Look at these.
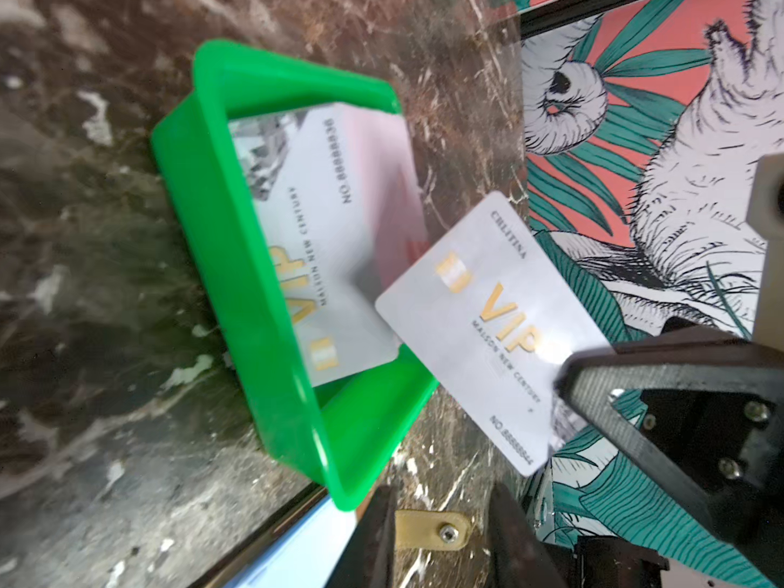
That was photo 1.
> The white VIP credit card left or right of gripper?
right
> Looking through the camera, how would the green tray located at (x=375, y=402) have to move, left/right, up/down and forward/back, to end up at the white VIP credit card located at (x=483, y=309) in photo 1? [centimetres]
4.5 cm right, 4.2 cm up, 4.5 cm back
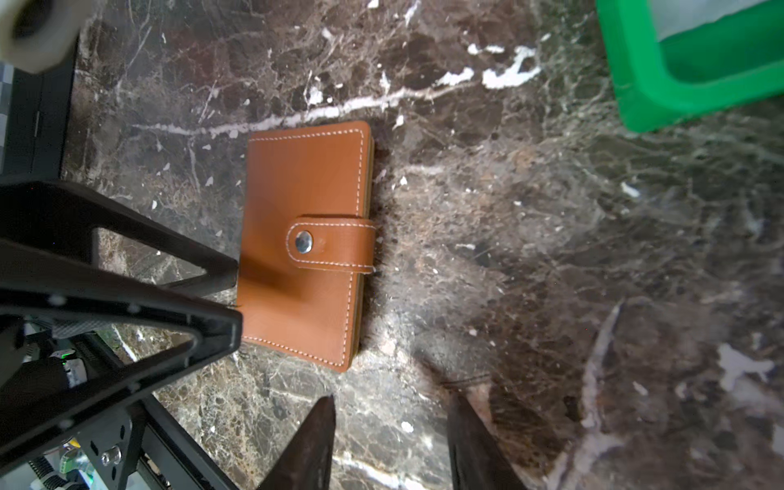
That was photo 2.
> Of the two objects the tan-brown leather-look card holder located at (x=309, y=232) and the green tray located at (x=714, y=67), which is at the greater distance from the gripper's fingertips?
the green tray
